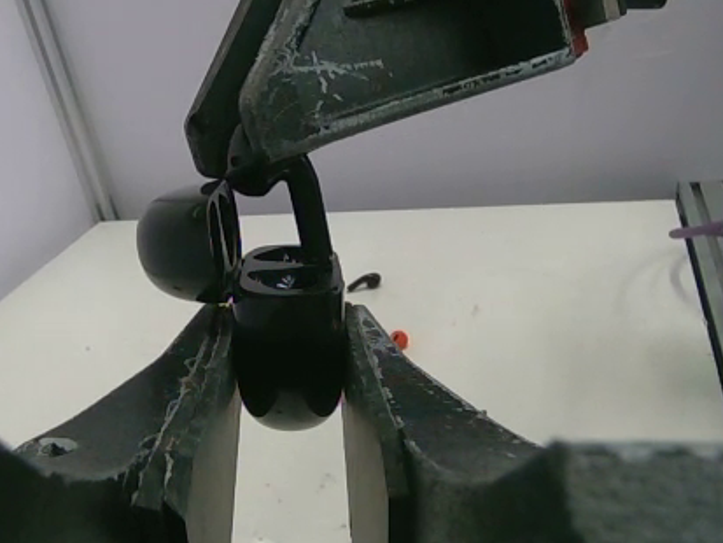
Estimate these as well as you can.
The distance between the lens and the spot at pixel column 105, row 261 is 79.5 cm.
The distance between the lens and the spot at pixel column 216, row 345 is 11.4 cm.
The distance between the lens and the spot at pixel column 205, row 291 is 12.7 cm.
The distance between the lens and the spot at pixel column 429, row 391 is 9.8 cm.
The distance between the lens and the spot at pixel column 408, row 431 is 8.2 cm.
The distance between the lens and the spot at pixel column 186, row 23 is 78.1 cm.
